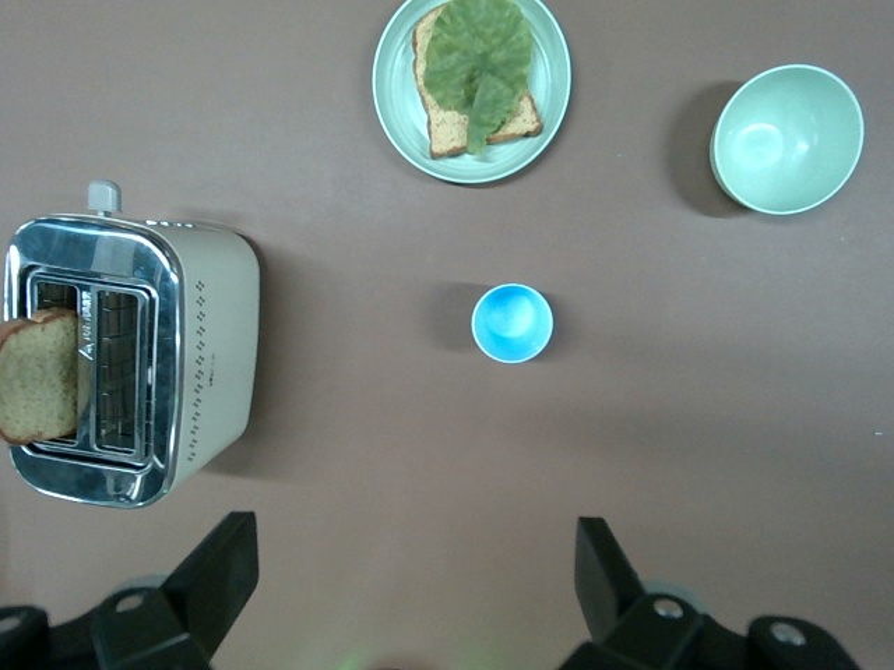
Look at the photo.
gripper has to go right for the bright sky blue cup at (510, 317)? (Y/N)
Y
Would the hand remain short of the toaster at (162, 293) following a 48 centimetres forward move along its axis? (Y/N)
N
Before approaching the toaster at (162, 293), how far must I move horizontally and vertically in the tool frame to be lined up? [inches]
Move the gripper 8.8 inches left and 3.0 inches up.
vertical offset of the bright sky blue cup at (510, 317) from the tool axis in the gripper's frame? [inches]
It's 2.0 inches up in the gripper's frame.
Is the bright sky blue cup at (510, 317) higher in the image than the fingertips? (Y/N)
Y.
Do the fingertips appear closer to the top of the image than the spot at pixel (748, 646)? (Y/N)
Y.
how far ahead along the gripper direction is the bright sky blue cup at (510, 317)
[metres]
I'd say 0.439 metres.
